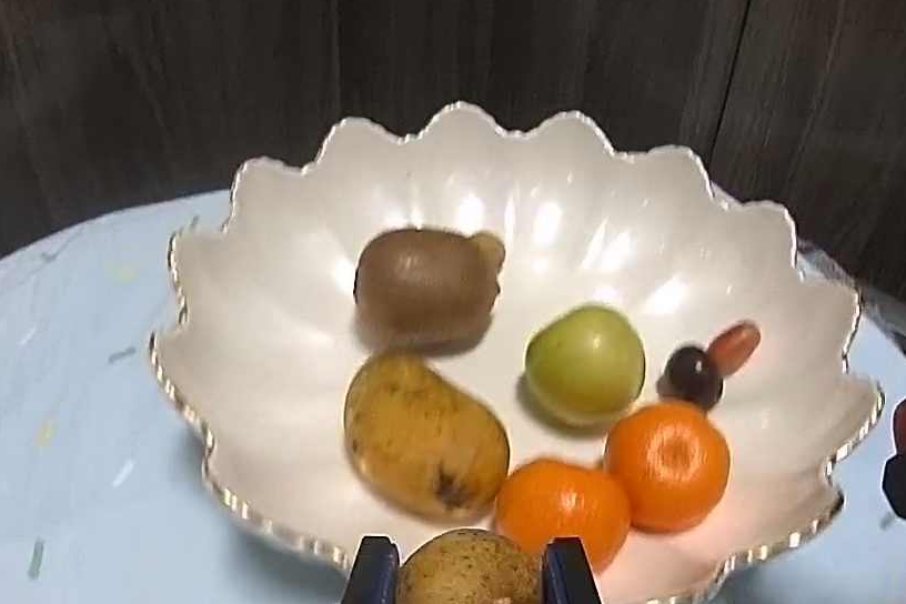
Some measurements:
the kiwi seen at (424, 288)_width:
61 mm
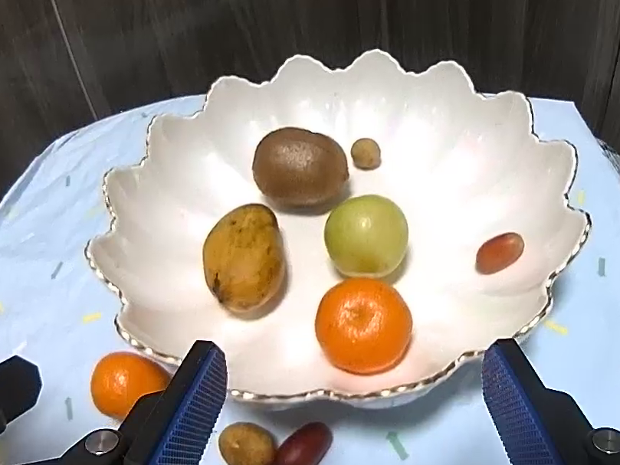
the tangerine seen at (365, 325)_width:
46 mm
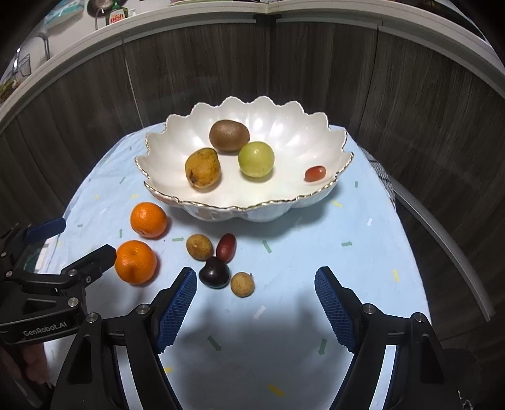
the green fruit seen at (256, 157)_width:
45 mm
